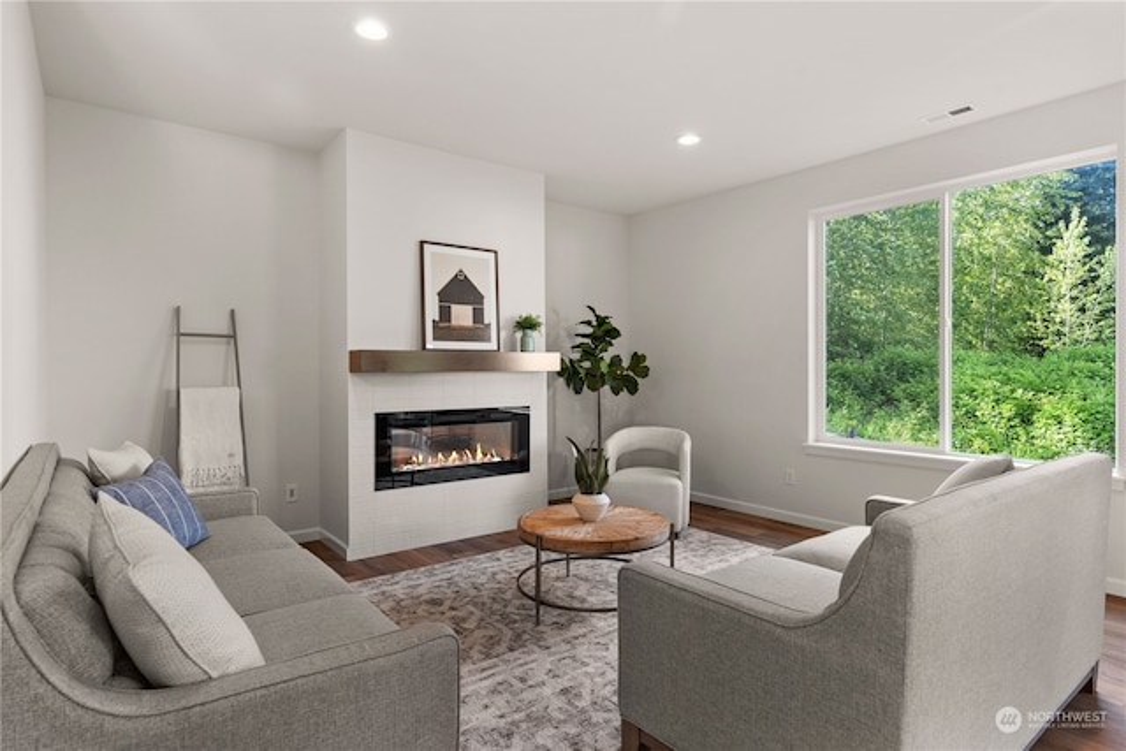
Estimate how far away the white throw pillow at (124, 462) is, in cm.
250.0
